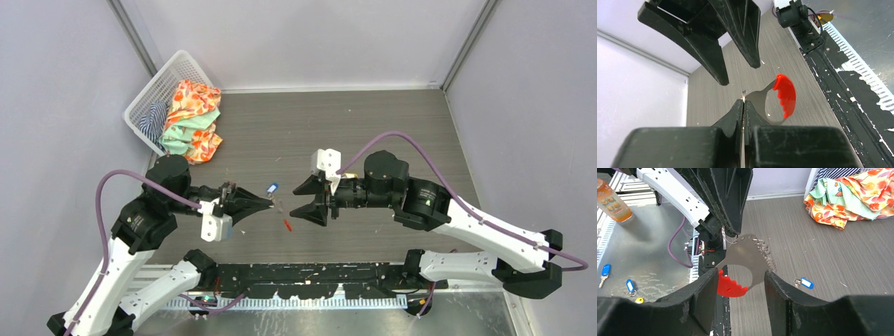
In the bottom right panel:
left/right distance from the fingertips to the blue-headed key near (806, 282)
Right 20.5 centimeters
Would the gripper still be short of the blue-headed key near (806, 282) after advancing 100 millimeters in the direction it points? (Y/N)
Y
